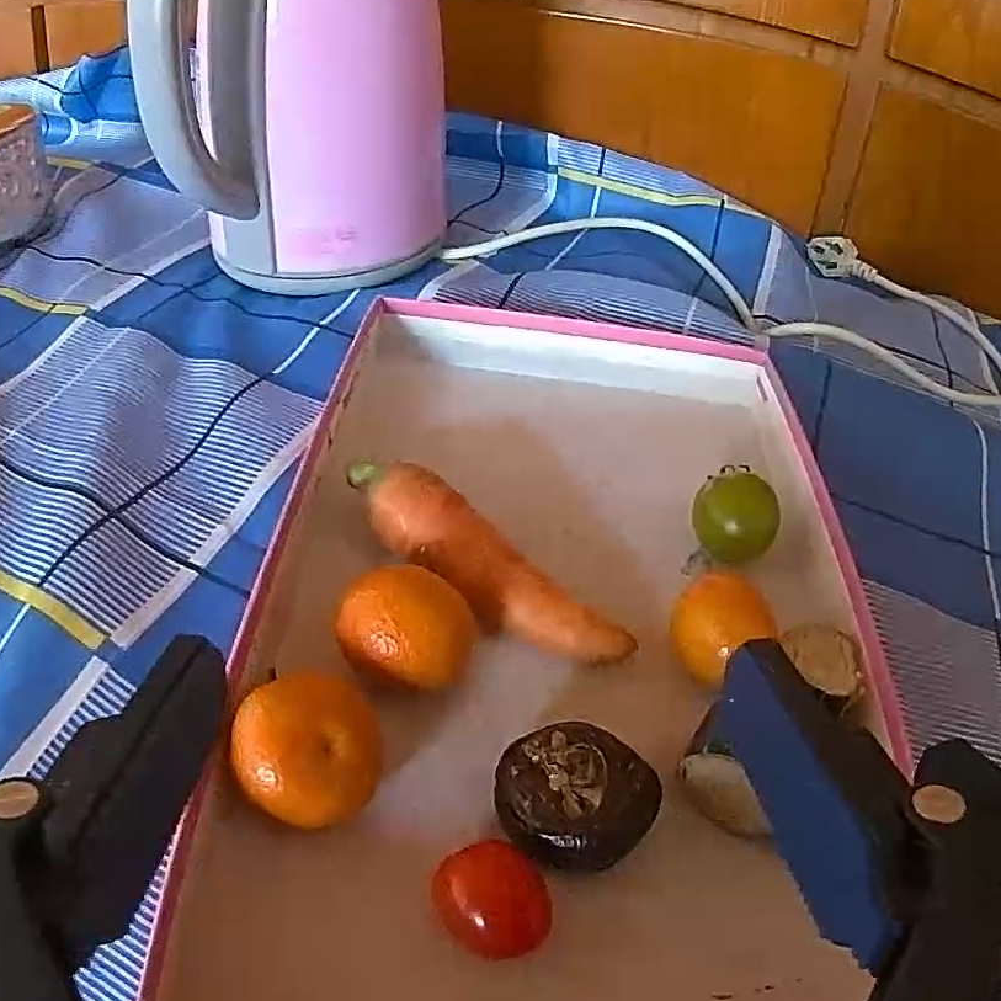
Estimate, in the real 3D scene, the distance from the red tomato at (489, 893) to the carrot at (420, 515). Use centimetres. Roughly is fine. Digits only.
12

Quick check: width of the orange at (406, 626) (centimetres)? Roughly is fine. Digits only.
4

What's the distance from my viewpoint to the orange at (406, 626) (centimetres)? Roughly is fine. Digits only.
20

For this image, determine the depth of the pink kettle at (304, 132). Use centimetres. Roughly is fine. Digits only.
34

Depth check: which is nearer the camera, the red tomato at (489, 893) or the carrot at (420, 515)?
red tomato

